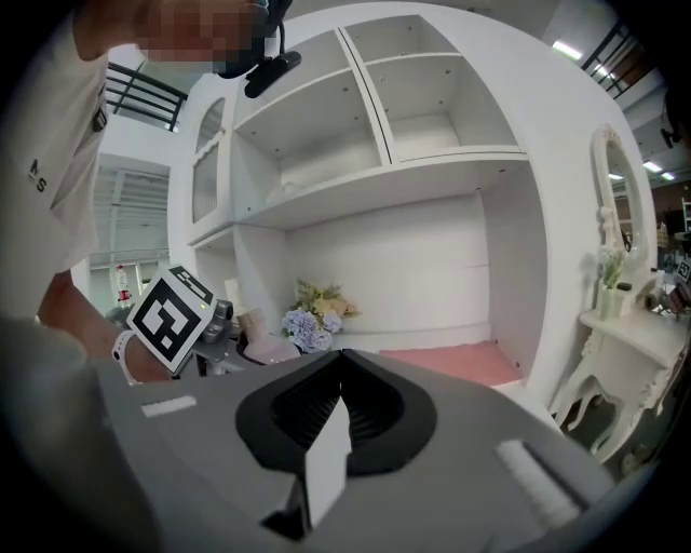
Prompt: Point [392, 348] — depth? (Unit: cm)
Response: Estimated at 55.5 centimetres.

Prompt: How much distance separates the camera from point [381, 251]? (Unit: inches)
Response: Roughly 21.3 inches.

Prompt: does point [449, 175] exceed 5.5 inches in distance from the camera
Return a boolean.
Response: true

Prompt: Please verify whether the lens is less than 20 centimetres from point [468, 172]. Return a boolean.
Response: false

